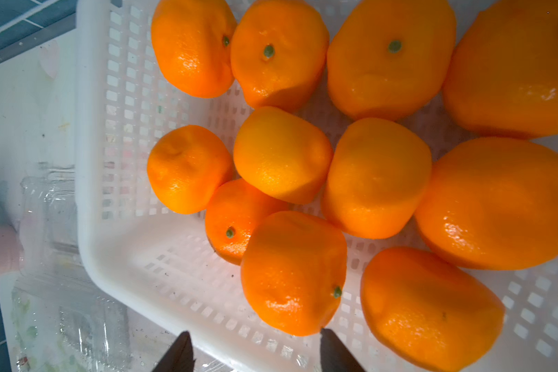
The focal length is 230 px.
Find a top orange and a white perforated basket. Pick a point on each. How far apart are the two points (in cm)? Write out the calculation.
Top orange: at (280, 36), depth ≈ 15.9 cm
White perforated basket: at (151, 261), depth ≈ 21.8 cm
Difference in the image plane ≈ 19.3 cm
Depth difference = 21.8 − 15.9 = 5.9 cm
Total distance = √(difference in the image plane² + depth difference²) = √(19.3² + 5.9²) = 20.2 cm
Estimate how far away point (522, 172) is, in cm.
11.6
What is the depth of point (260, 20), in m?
0.161
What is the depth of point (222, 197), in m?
0.192
